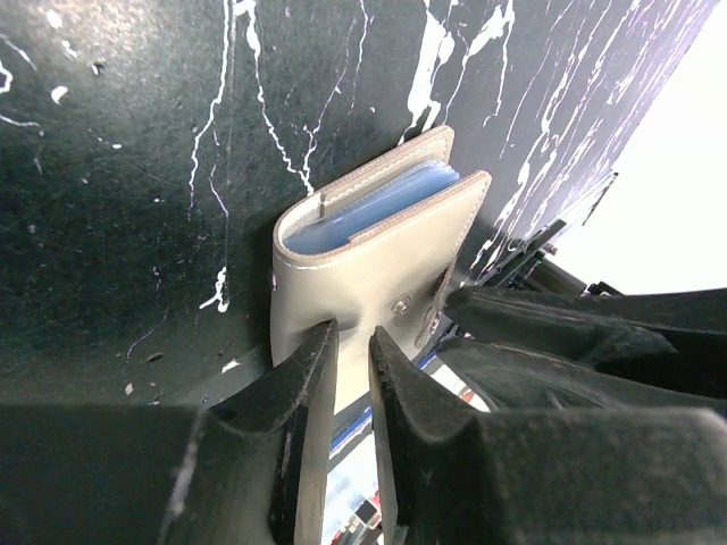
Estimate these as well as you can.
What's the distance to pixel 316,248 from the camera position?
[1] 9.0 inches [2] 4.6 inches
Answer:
2
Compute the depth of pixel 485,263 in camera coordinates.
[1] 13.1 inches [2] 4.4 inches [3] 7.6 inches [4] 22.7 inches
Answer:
1
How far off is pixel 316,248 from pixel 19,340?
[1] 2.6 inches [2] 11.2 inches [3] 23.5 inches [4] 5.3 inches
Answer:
1
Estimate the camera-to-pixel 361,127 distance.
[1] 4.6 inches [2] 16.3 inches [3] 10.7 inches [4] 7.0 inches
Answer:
1
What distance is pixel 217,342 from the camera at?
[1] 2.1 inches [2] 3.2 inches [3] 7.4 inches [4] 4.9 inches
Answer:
4
